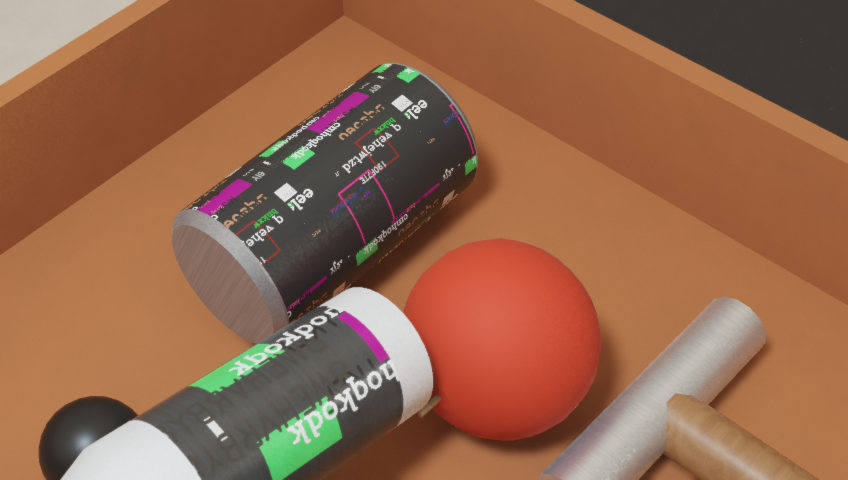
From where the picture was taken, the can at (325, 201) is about 51.1 cm away.
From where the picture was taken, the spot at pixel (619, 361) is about 53.3 cm away.
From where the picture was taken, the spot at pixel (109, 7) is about 167.3 cm away.
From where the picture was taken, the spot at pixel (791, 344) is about 53.7 cm away.
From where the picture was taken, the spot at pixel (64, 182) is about 58.3 cm away.
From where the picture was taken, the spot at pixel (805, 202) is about 53.2 cm away.
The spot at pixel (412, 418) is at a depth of 51.6 cm.
